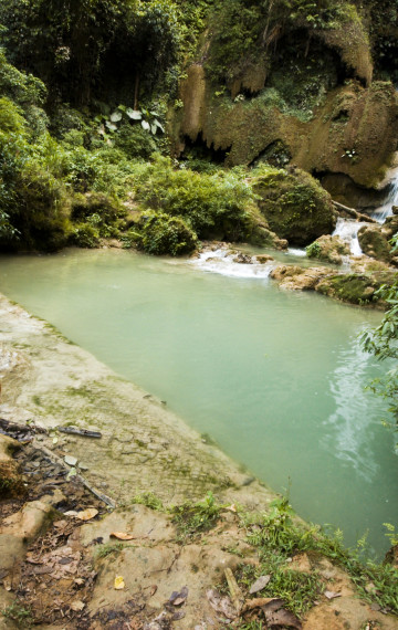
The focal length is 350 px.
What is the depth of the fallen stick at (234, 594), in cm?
147.4
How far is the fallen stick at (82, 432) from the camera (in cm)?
278.8
